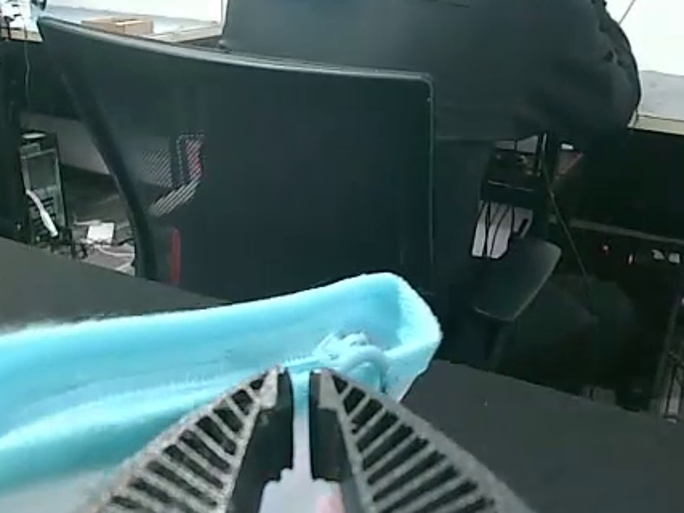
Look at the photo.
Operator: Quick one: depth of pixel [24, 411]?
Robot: 5.0 inches
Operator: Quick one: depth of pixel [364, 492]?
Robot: 3.8 inches
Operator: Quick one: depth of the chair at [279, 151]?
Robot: 27.9 inches
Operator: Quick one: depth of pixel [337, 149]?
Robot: 26.9 inches
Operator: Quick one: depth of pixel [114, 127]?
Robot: 31.6 inches
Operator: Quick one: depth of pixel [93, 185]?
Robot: 87.2 inches
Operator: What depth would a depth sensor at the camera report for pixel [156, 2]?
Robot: 84.9 inches
